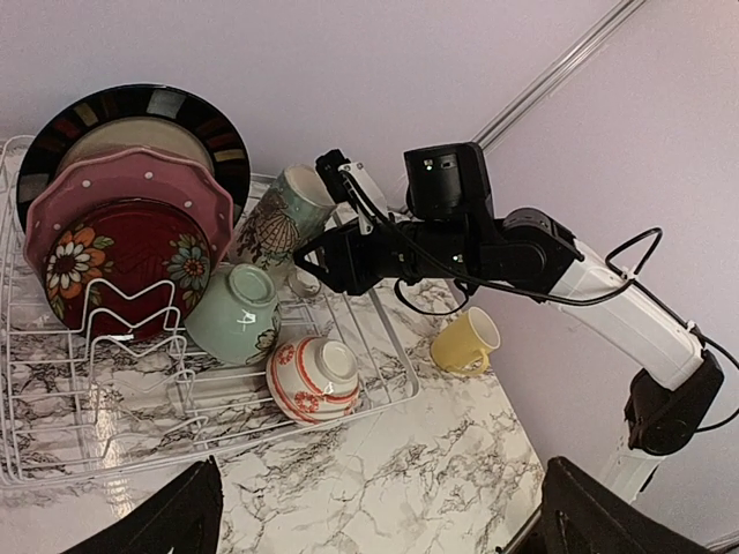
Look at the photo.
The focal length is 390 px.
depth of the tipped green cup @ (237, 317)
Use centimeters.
Maybe 37.3 centimeters.
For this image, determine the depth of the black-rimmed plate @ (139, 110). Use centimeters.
The camera is 24.5 centimeters from the black-rimmed plate @ (139, 110).
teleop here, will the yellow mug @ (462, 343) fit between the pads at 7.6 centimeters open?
No
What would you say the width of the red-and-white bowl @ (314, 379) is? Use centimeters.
About 9.5 centimeters.
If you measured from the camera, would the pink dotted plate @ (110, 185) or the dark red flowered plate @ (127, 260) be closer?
That's the pink dotted plate.
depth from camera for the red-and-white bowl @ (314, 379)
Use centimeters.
38.1 centimeters, roughly.
